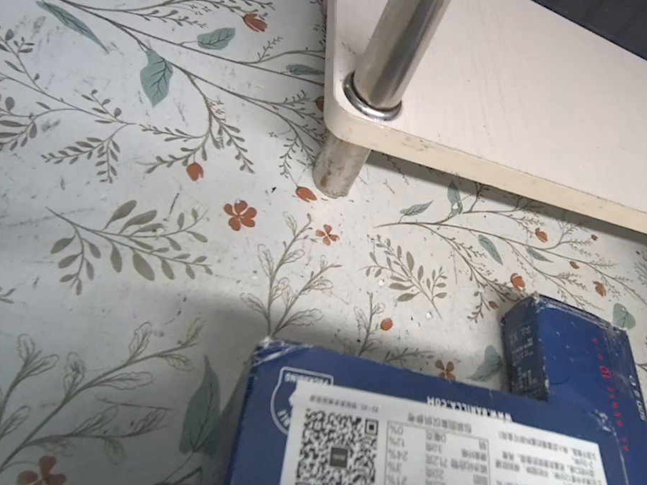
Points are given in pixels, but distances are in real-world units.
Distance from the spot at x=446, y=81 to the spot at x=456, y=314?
Roughly 12.4 centimeters in a straight line.
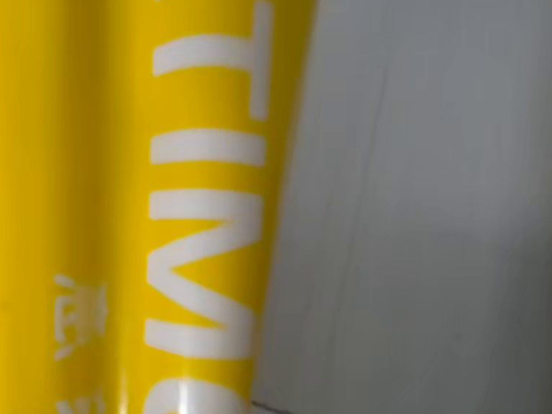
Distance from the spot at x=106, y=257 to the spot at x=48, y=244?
Roughly 0.9 centimeters in a straight line.
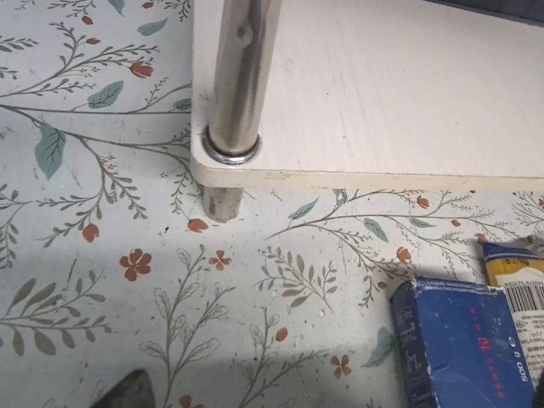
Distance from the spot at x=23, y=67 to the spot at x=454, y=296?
Roughly 32.0 centimeters in a straight line.
